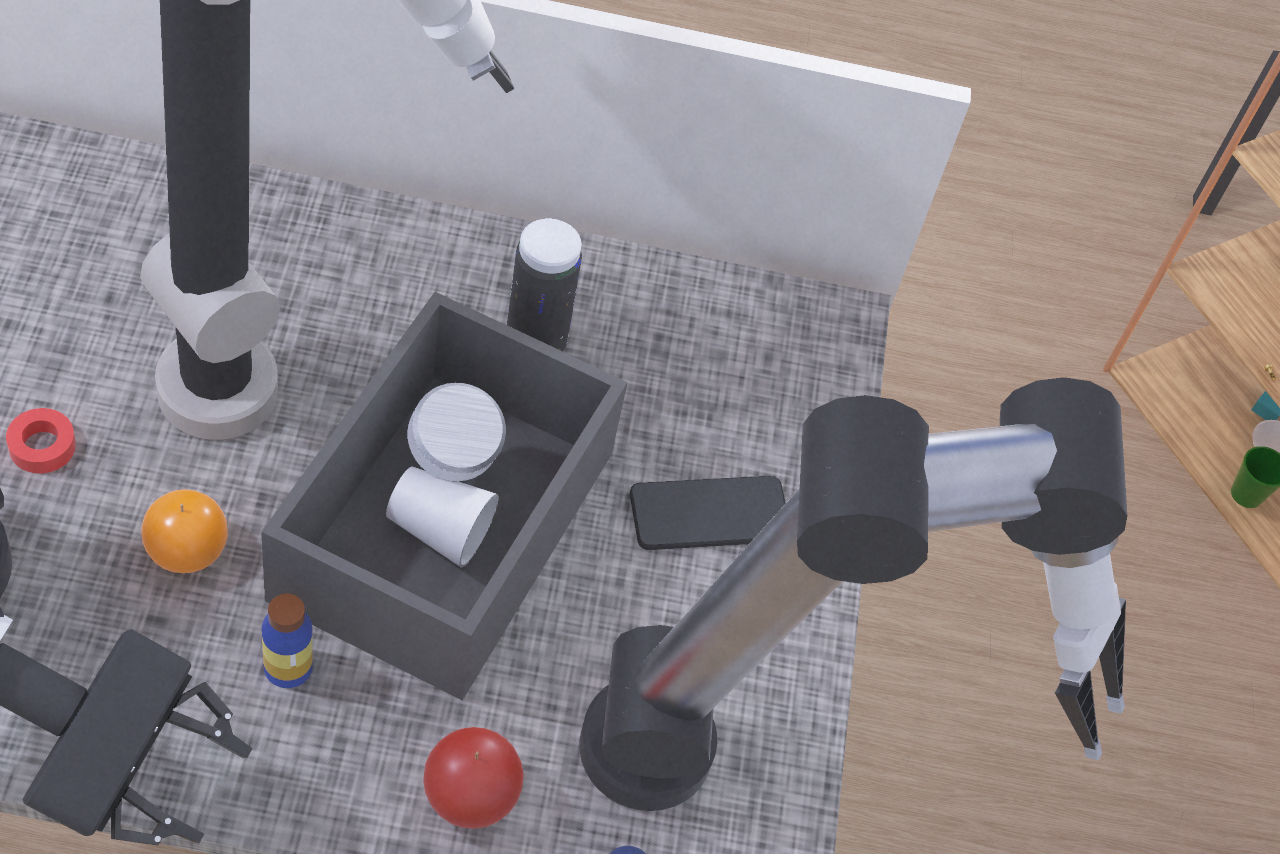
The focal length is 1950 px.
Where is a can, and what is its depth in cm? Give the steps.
Location: (456, 432)
Endpoints: (431, 474), (481, 390)
Size in the image = √((481 - 431)² + (474 - 390)²) = 98 px
True size ≈ 8.9 cm
Distance from the camera = focal length × true size / size in the image = 1950 × 8.9 / 98 = 177.1 cm
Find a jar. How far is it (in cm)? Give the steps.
Location: (545, 281)
Endpoints: (513, 277), (576, 288)
Size in the image = √((576 - 513)² + (288 - 277)²) = 64 px
True size ≈ 6.0 cm
Distance from the camera = focal length × true size / size in the image = 1950 × 6.0 / 64 = 182.8 cm
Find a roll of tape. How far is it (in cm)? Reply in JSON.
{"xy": [37, 425], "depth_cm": 179.9}
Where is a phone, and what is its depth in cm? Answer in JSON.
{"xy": [704, 511], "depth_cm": 184.7}
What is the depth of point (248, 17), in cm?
146.7
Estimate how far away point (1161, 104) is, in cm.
333.3
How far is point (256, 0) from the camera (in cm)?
187.2
